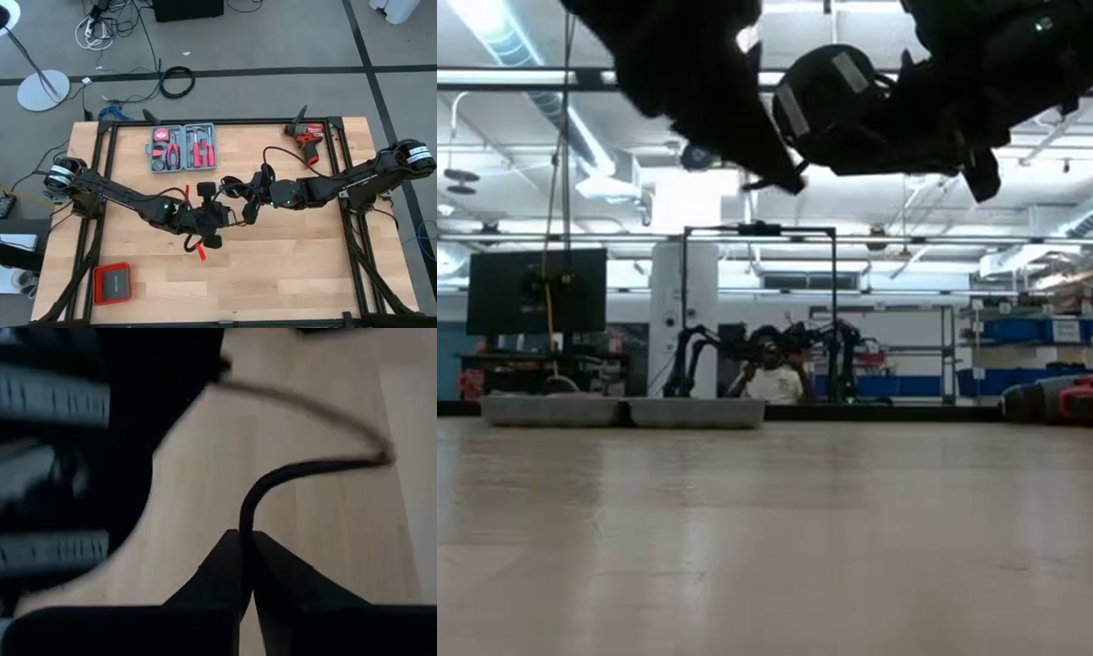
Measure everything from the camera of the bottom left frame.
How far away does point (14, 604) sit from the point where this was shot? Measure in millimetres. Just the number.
406
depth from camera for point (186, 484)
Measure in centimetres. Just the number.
35.9
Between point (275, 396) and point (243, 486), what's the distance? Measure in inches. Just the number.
4.7
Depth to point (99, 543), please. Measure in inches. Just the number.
3.7
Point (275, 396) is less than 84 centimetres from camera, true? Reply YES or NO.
YES
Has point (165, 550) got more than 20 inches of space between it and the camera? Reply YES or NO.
NO
